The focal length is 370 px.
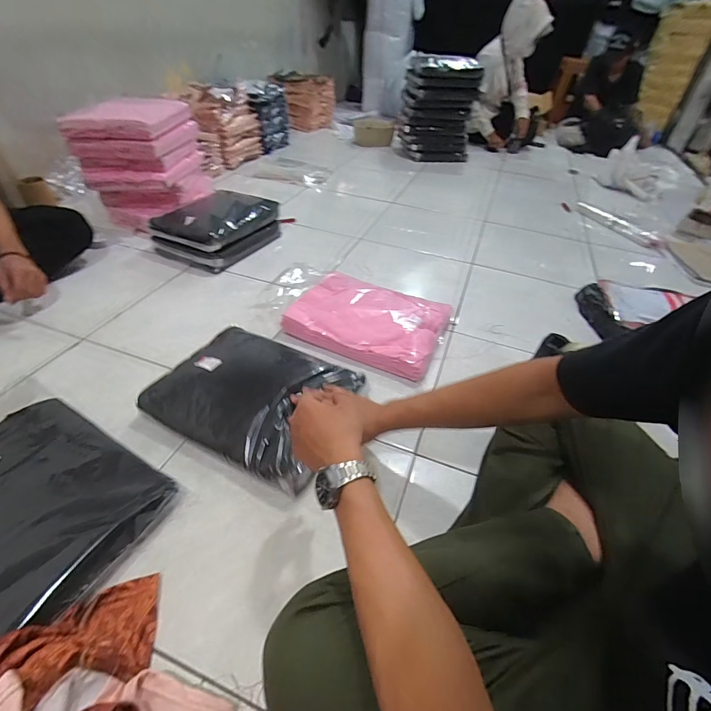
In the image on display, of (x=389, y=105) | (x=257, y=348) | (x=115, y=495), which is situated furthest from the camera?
(x=389, y=105)

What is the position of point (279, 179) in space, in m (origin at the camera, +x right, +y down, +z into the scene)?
(-0.346, -0.804, 1.705)

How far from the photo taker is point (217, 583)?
0.509 meters

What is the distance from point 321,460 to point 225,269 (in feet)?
2.760

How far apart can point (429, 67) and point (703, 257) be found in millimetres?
1380

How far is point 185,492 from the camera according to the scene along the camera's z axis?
595mm

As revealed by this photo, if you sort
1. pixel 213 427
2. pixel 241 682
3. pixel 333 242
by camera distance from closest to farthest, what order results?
pixel 241 682, pixel 213 427, pixel 333 242

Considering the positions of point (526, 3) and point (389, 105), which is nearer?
point (526, 3)

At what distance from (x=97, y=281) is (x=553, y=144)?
8.428 feet

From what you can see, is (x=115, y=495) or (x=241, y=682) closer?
(x=241, y=682)

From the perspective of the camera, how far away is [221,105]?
1705 millimetres

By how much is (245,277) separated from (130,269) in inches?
13.48

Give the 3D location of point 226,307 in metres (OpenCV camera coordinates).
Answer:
(-0.341, -0.127, 0.989)

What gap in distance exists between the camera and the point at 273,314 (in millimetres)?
924

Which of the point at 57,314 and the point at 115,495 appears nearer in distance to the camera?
the point at 115,495

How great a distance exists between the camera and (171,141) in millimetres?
1226

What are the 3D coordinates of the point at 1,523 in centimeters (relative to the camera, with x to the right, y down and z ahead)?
(-48.1, 22.8, 50.8)

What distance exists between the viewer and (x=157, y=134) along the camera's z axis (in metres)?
1.152

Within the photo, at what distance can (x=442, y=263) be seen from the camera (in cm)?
124.5

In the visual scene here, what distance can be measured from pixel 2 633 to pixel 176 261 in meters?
0.913

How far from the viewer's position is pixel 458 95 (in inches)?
74.29

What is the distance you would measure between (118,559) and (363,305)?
2.165ft

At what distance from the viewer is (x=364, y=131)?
2.236 meters
